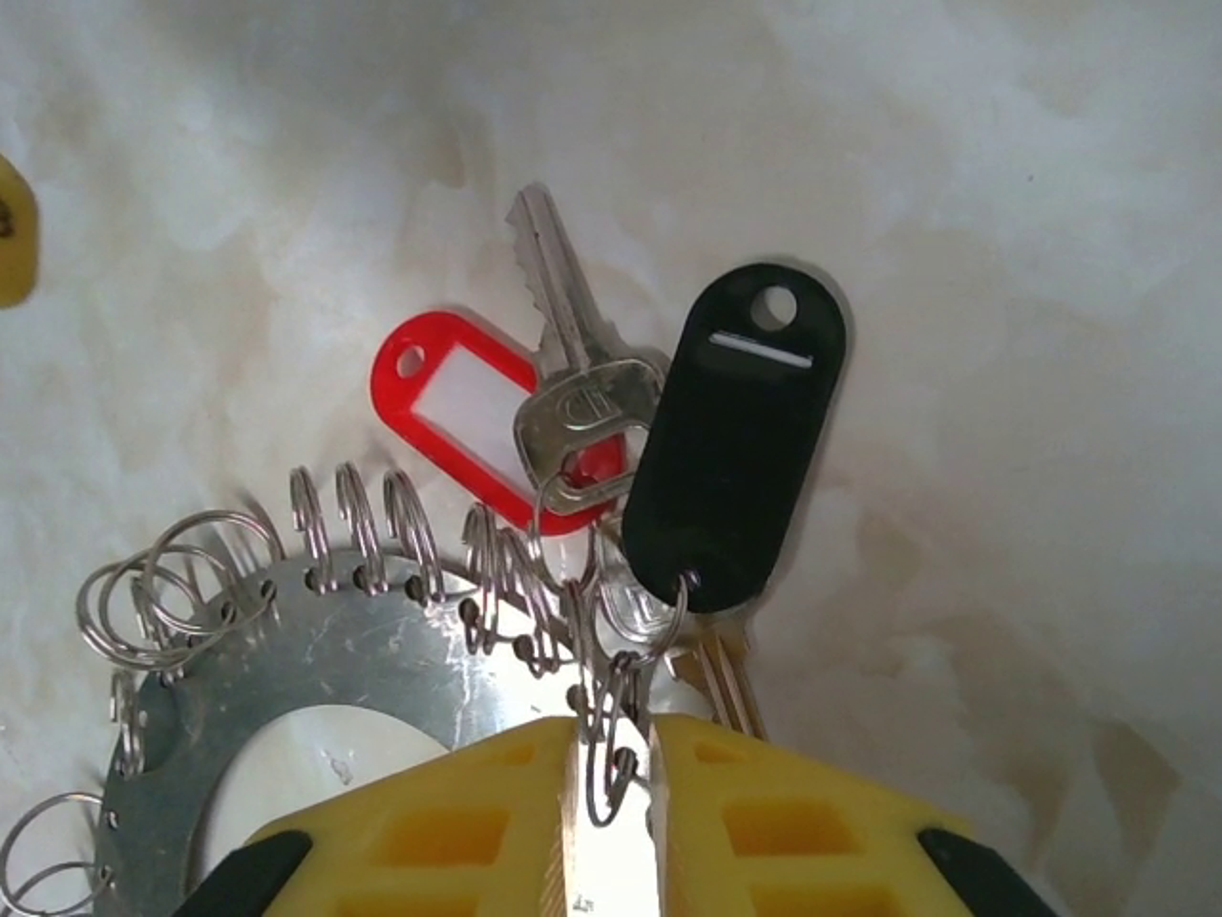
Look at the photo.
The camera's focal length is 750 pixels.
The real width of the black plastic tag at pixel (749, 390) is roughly 2 centimeters.
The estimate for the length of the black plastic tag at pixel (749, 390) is 4 centimeters.
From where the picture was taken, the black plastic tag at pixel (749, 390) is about 10 centimeters away.
